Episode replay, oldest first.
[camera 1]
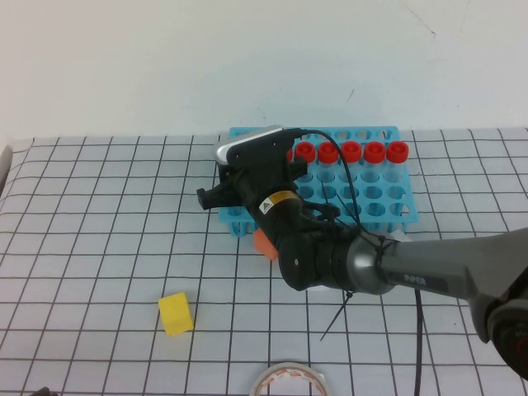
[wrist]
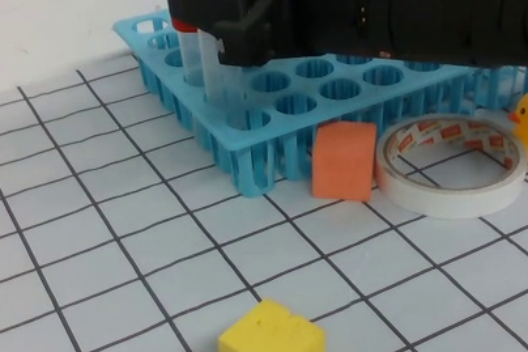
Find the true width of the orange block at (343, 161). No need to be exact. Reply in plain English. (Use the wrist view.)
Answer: About 37 millimeters.
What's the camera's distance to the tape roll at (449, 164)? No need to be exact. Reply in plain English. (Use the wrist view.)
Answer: The tape roll at (449, 164) sits about 523 millimeters away.
